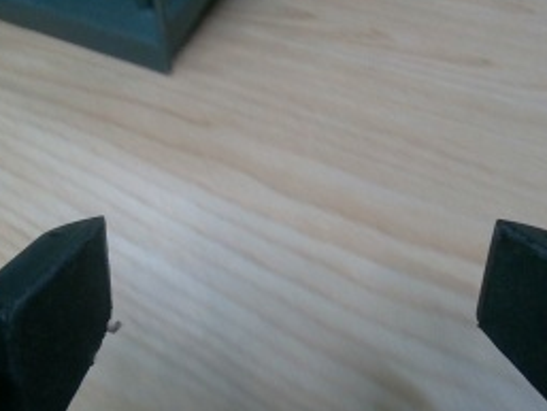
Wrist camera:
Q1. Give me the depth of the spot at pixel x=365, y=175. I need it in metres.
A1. 0.162

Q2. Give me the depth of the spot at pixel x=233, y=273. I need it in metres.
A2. 0.134

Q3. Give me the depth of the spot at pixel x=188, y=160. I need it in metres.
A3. 0.163

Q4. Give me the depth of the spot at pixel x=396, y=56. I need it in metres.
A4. 0.211

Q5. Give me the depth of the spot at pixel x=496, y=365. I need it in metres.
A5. 0.120

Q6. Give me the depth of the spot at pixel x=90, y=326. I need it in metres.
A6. 0.079

